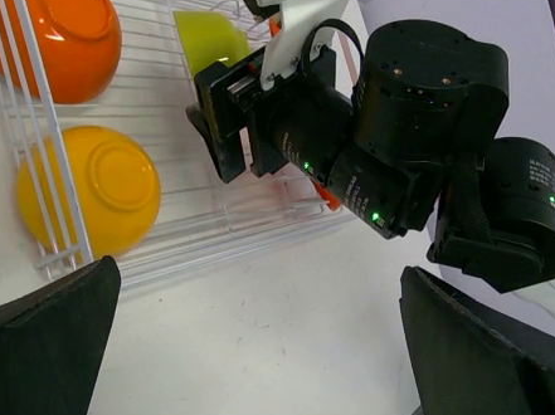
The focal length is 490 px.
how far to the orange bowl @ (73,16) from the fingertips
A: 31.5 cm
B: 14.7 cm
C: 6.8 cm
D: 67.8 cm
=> A
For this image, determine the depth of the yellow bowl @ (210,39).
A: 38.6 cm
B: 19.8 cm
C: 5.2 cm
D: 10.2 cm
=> A
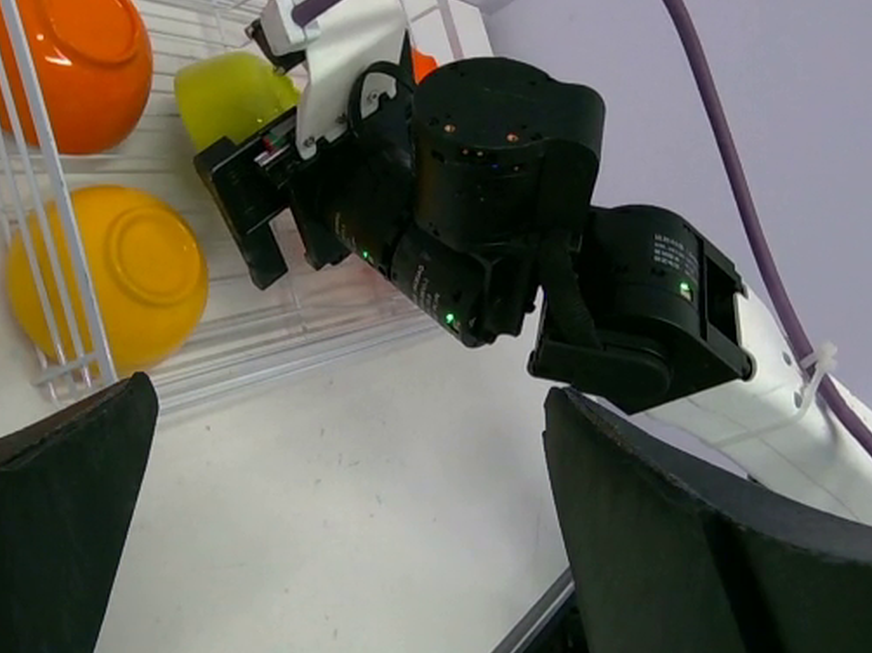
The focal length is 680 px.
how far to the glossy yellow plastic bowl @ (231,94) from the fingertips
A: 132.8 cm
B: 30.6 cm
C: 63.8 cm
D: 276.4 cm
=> B
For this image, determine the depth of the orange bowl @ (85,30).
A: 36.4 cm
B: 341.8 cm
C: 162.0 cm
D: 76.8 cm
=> A
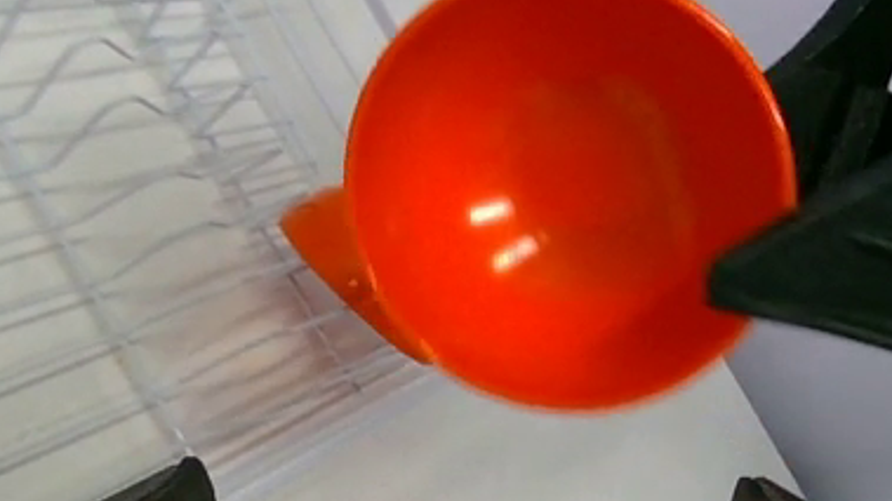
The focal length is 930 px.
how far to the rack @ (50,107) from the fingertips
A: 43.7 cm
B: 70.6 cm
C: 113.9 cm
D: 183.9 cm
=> A
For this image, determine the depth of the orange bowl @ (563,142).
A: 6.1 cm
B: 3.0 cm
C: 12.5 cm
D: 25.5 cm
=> D
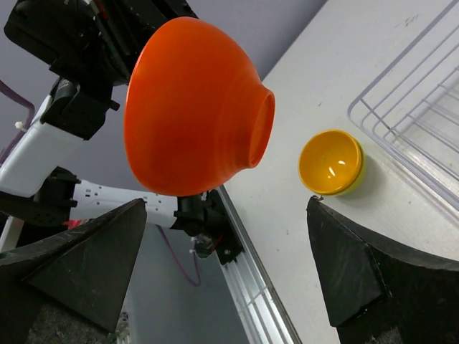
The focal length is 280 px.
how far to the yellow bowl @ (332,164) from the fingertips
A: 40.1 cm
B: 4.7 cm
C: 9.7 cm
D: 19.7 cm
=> A
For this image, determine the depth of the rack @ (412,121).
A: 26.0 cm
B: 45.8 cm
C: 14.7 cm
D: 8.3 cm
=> B
